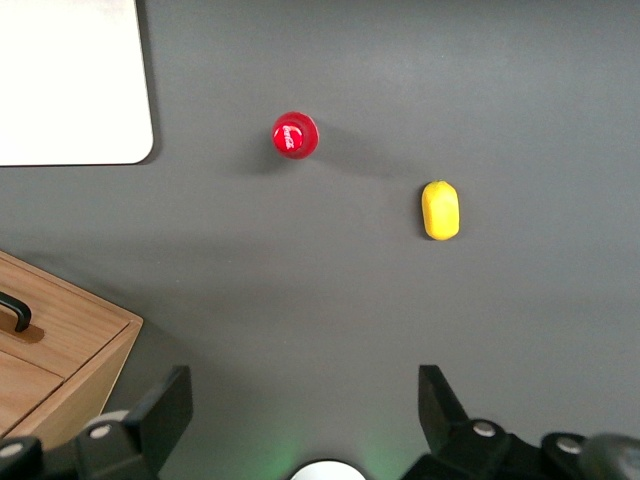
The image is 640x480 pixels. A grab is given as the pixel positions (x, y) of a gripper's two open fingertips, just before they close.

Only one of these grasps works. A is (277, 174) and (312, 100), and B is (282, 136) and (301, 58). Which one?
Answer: A

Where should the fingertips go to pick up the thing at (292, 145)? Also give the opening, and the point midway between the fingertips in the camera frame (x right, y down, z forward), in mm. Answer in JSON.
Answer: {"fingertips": [[290, 107], [303, 164]], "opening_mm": 55, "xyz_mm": [-27, -101, 373]}

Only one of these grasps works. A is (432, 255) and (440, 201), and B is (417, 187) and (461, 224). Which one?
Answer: B

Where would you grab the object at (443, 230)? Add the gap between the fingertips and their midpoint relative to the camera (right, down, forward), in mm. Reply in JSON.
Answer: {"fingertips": [[414, 219], [460, 202]], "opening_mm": 66, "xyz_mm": [156, -41, 535]}

